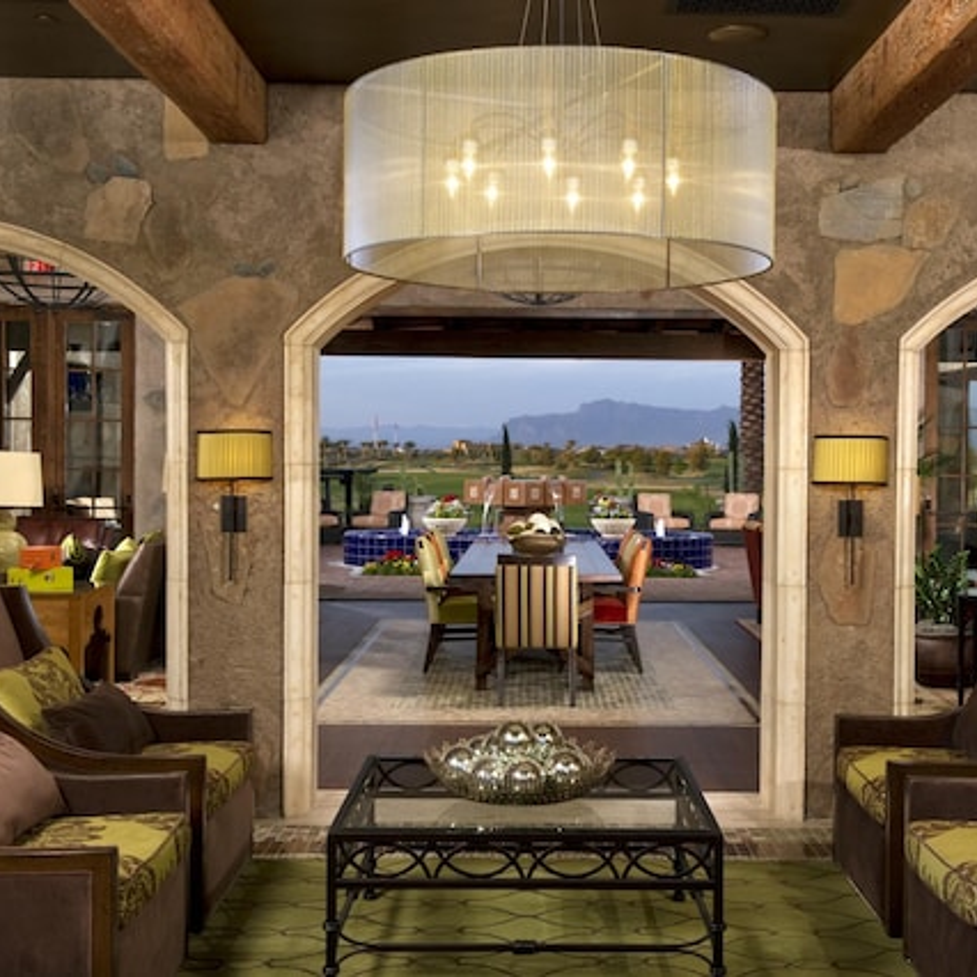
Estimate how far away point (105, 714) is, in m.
4.426
